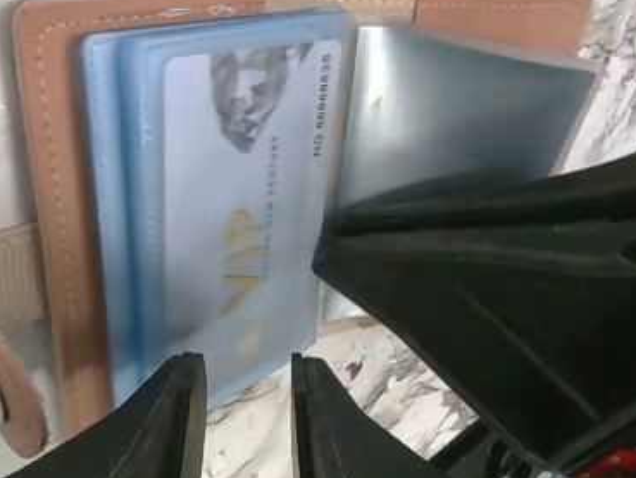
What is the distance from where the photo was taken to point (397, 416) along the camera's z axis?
29.4 cm

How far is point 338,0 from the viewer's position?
17.0 centimetres

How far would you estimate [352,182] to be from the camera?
7.39 inches

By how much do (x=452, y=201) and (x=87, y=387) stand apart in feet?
0.341

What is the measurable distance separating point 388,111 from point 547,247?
0.055 metres

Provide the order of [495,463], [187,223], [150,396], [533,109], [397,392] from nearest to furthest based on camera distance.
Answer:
[150,396]
[187,223]
[533,109]
[397,392]
[495,463]

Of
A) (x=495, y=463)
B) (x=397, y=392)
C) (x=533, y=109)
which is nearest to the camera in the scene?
(x=533, y=109)

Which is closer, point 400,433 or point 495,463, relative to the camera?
point 400,433

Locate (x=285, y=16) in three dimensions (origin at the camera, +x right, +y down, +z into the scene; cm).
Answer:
(-0.7, -4.9, 15.2)

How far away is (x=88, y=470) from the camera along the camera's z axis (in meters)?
0.081

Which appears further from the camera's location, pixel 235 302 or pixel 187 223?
pixel 235 302

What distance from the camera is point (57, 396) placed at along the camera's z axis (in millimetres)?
148

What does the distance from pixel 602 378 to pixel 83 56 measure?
133 millimetres

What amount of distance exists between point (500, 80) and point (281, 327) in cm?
8.7

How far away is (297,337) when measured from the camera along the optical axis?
196mm

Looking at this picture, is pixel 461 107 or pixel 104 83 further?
pixel 461 107

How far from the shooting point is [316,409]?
10.7 cm

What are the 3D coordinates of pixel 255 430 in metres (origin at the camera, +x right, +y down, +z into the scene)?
(-0.020, 0.063, 0.217)

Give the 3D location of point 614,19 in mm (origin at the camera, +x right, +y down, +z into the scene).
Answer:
(127, -94, 304)

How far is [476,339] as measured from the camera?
17.4 cm

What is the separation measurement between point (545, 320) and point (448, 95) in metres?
0.063

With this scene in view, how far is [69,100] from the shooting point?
0.125 metres
